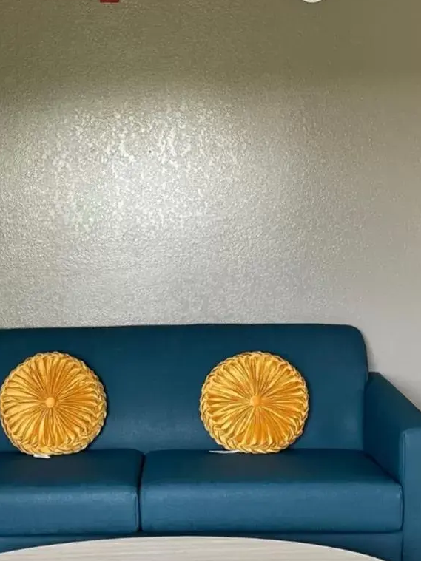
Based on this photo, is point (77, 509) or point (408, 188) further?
point (408, 188)

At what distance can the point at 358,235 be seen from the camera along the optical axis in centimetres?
333

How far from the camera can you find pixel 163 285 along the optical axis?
334 centimetres

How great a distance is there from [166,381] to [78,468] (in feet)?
1.76

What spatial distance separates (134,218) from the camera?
10.8 ft

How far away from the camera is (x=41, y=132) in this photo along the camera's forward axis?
326 cm

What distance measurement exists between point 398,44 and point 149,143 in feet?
3.25

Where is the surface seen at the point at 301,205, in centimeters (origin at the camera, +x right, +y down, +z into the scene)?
(35, -28, 332)

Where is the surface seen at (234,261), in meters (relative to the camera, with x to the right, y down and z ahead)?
(0.09, -0.07, 3.33)

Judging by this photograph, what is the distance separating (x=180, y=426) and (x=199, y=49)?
1411 millimetres

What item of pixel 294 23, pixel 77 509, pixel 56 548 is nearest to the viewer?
pixel 56 548

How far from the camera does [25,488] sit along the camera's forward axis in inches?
100

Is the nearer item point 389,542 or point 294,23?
point 389,542

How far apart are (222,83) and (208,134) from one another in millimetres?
189

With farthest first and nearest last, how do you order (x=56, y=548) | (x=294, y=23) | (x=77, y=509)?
(x=294, y=23), (x=77, y=509), (x=56, y=548)

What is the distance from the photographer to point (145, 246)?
3.32 meters

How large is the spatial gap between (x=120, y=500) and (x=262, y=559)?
0.63 m

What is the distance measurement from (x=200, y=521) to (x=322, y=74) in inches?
68.5

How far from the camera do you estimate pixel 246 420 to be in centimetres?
294

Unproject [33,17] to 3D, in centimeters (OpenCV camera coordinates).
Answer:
(-66, -97, 322)

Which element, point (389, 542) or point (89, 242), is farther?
point (89, 242)

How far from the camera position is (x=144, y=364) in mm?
3140

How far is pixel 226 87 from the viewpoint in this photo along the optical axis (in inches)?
129
